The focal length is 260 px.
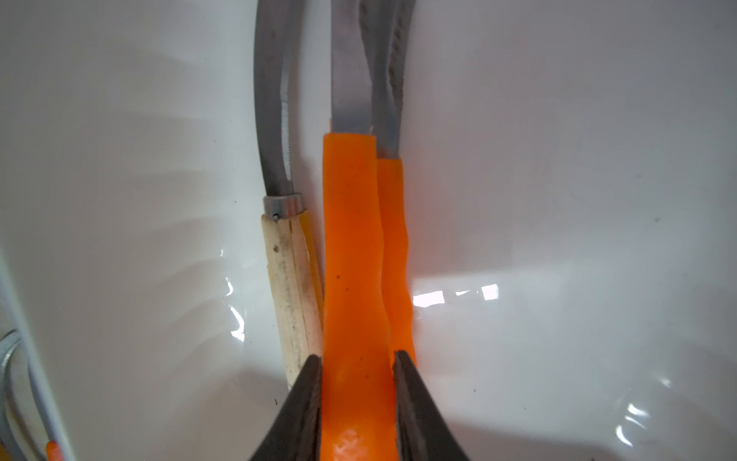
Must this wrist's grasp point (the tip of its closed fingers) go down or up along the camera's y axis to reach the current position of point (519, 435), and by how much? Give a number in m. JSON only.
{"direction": "down", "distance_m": 0.048}

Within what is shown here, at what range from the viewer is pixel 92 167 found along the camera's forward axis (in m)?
0.09

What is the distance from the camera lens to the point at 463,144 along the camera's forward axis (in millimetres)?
100

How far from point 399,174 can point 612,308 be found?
9.9 centimetres

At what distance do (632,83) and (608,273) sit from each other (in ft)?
0.21

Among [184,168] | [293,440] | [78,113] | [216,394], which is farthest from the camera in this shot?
[216,394]

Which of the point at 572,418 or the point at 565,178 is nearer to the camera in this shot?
the point at 565,178

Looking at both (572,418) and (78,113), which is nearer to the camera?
(78,113)

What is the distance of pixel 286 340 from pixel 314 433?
1.91 inches

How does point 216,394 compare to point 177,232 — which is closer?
point 177,232

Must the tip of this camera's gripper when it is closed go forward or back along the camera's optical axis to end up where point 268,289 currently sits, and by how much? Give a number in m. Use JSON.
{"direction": "forward", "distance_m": 0.044}

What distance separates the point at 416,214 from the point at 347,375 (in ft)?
0.21

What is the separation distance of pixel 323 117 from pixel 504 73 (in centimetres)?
7.0

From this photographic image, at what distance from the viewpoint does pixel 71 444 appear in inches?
3.78

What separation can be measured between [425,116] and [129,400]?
167 mm

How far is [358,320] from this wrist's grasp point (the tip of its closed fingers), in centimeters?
3.0

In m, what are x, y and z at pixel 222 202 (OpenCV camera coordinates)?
(-0.069, -0.010, 0.129)

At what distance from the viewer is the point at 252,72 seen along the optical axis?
103mm

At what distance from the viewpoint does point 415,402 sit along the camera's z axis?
0.231 feet

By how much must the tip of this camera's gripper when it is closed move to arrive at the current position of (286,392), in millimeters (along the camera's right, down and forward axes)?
(-46, 44, 61)

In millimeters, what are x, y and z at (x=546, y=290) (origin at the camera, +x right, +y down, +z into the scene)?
(78, 26, 108)

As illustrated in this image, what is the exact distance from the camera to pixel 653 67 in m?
0.08

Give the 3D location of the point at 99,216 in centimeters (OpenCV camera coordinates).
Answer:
(-9.5, -0.2, 9.4)

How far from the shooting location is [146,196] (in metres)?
0.11

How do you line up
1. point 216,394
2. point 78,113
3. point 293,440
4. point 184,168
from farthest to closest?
point 216,394 → point 184,168 → point 78,113 → point 293,440

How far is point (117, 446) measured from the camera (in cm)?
10.9

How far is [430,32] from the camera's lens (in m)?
0.09
